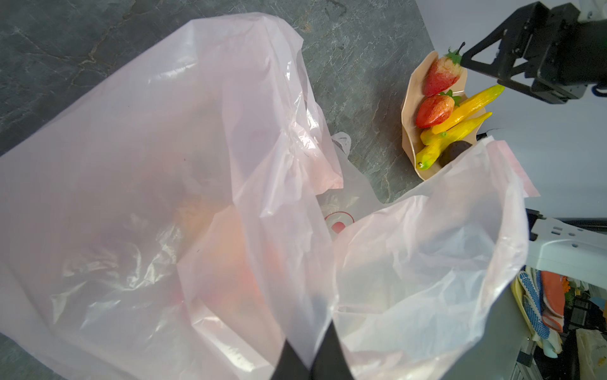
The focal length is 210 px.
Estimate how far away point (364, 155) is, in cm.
37.6
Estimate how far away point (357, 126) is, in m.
0.372
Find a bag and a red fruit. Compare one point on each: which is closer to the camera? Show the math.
Bag: pixel (171, 257), depth ≈ 22.8 cm
Red fruit: pixel (445, 69), depth ≈ 36.5 cm
Comparison: 22.8 < 36.5
Answer: bag
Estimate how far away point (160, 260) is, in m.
0.223
